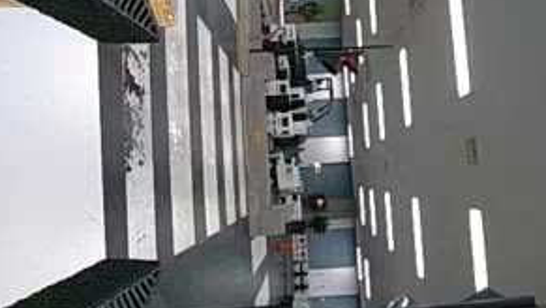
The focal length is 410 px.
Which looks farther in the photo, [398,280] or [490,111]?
[398,280]

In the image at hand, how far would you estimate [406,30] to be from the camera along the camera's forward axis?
6277mm

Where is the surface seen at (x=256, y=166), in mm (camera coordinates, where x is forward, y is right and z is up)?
(7056, -270, -207)

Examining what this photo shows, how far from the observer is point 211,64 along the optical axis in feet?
15.171

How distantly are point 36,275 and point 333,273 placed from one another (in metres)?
12.999

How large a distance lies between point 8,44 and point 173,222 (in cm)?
278.3

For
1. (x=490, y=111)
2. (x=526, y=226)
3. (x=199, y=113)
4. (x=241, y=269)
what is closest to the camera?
(x=526, y=226)

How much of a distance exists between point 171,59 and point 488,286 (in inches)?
139.31

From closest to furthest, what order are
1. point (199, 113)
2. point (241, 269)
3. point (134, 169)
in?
point (134, 169)
point (199, 113)
point (241, 269)

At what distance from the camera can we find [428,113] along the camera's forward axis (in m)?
5.414

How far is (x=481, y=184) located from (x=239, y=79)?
3986 millimetres

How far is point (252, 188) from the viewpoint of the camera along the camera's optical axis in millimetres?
6818

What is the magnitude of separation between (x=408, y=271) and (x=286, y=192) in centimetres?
372.9

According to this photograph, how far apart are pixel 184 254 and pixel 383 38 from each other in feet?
20.389

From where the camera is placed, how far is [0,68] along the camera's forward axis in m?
0.451

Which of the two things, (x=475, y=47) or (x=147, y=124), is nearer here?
(x=147, y=124)

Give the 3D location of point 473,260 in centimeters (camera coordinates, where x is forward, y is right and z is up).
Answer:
(408.0, 209.4, -110.8)

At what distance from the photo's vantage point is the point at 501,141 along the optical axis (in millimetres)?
3339

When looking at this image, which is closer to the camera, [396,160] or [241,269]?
[241,269]

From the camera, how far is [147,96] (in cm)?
279.2

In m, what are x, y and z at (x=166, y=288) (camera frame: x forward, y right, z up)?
(2.918, -0.736, -0.935)

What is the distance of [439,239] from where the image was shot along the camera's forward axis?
17.185 ft

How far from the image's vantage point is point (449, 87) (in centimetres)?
451.6
